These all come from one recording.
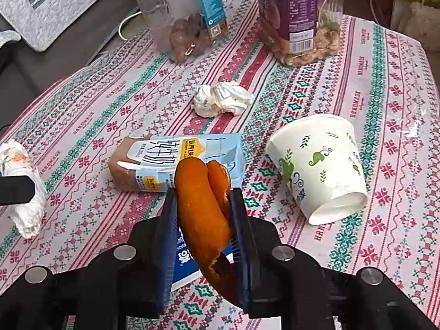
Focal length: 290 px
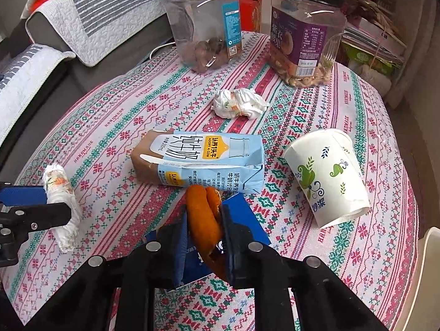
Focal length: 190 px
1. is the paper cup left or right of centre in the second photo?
right
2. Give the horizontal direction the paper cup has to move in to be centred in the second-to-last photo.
left
